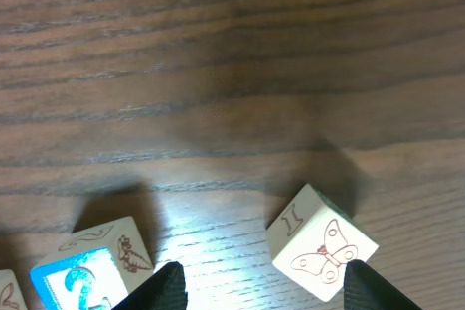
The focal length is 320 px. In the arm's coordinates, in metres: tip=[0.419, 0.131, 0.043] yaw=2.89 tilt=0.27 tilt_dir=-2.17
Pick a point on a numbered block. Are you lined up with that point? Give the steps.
Numbered block: pixel (96, 267)
Going straight down, the gripper lands at: (249, 224)
Gap right in the picture ≈ -0.057 m
Gap up in the picture ≈ -0.004 m
Picture right, in the arm's axes = (cos(yaw), sin(yaw)) = (cos(2.89), sin(2.89)) = (-0.969, 0.249)
Picture up, in the arm's axes = (-sin(yaw), cos(yaw)) = (-0.249, -0.969)
Move = gap right × picture right + gap up × picture up = -0.057 × (-0.969, 0.249) + (-0.004) × (-0.249, -0.969) = (0.056, -0.010) m
New position = tip + move = (0.419, 0.131) + (0.056, -0.010) = (0.475, 0.121) m
Length of the move = √(0.056² + (-0.010)²) = 0.057 m
Lined up (within 0.02 m)? 0.057 ≥ 0.02, so no
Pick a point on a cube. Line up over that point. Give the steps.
Cube: pixel (317, 239)
Going straight down, the gripper lands at: (249, 224)
Gap right in the picture ≈ 0.023 m
Gap up in the picture ≈ 0.004 m
Picture right, in the arm's axes = (cos(yaw), sin(yaw)) = (cos(2.89), sin(2.89)) = (-0.969, 0.249)
Picture up, in the arm's axes = (-sin(yaw), cos(yaw)) = (-0.249, -0.969)
Move = gap right × picture right + gap up × picture up = 0.023 × (-0.969, 0.249) + 0.004 × (-0.249, -0.969) = (-0.023, 0.002) m
New position = tip + move = (0.419, 0.131) + (-0.023, 0.002) = (0.396, 0.133) m
Length of the move = √((-0.023)² + 0.002²) = 0.023 m
Already lined up (within 0.02 m)? 0.023 ≥ 0.02, so no
